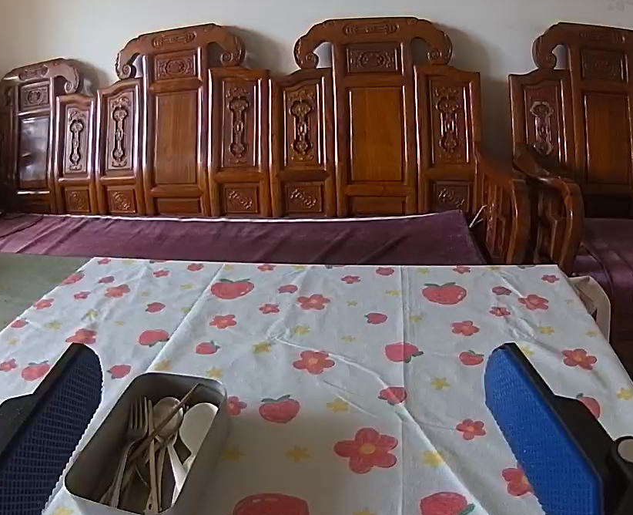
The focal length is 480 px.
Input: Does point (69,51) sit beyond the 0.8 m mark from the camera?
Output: Yep
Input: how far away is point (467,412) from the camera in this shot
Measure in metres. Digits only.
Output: 0.54
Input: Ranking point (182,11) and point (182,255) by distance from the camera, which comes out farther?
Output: point (182,11)
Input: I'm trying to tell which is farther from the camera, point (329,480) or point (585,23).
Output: point (585,23)
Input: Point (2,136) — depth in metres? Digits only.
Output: 1.77
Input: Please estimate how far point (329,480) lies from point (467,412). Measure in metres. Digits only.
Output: 0.19
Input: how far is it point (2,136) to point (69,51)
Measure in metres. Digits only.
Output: 0.53
